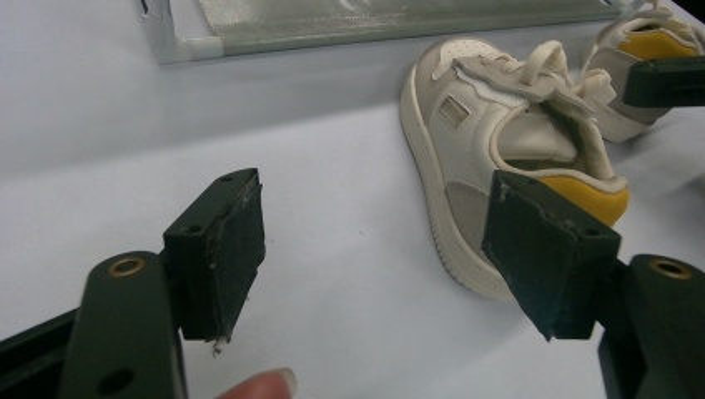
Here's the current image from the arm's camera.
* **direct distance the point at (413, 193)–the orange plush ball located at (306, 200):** Orange plush ball not found.
* **pixel of the small white sneaker:** (474, 125)
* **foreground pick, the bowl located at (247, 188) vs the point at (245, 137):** Can't see any bowl.
